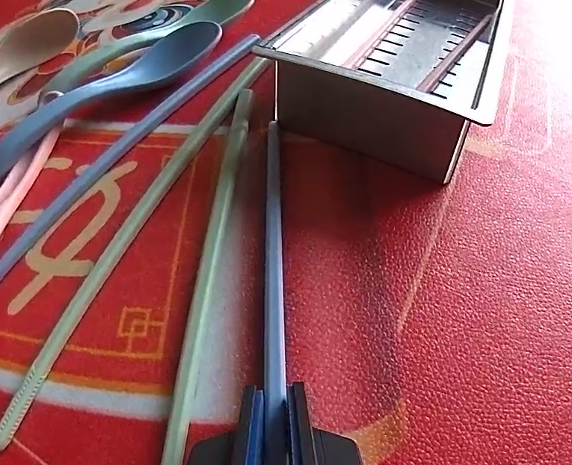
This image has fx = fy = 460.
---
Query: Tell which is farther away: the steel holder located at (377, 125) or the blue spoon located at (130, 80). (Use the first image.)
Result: the blue spoon
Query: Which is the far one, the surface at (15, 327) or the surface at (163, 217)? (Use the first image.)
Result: the surface at (163, 217)
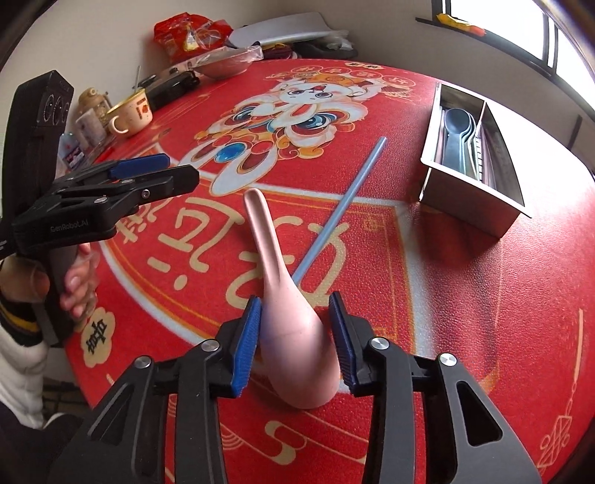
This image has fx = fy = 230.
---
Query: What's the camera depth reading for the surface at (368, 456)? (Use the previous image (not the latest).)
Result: 11.7 cm
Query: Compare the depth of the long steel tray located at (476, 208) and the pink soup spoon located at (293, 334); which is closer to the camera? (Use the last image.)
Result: the pink soup spoon
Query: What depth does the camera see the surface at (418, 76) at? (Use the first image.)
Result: 24.7 cm
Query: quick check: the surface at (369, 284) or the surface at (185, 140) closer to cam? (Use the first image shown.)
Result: the surface at (369, 284)
